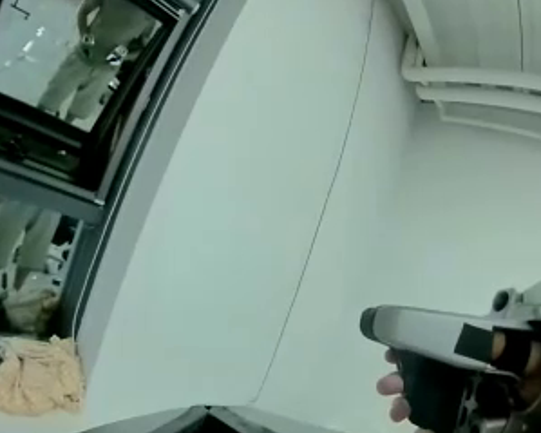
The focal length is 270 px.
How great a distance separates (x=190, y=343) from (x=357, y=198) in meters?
1.12

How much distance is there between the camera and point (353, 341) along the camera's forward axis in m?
1.65

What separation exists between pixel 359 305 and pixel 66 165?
1.86m

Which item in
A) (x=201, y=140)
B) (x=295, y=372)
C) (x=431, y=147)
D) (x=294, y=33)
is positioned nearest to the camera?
(x=201, y=140)

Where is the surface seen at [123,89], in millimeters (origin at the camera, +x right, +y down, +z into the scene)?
(-561, -542, 995)

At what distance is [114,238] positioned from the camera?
2.515 feet

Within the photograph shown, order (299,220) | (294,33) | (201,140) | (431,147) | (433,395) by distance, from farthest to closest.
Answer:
(431,147), (299,220), (294,33), (201,140), (433,395)

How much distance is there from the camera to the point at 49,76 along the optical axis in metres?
0.96

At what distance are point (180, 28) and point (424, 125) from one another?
1.78m

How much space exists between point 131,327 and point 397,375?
0.73 m

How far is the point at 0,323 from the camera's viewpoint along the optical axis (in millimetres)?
709

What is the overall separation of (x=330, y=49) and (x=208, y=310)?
1144mm

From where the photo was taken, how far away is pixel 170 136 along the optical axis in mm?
750

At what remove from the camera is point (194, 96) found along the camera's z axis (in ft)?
2.45

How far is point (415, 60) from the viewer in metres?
1.66

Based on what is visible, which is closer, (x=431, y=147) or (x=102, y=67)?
(x=102, y=67)

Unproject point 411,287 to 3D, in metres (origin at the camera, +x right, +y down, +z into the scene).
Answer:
(0.883, 0.400, 1.634)

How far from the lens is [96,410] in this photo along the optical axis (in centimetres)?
61.1

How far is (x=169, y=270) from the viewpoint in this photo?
746mm

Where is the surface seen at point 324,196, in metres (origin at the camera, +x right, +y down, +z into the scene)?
(0.242, -0.091, 1.267)

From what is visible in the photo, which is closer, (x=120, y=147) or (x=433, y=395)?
(x=433, y=395)

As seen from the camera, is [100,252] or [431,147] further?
[431,147]

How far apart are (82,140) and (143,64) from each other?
1.956ft
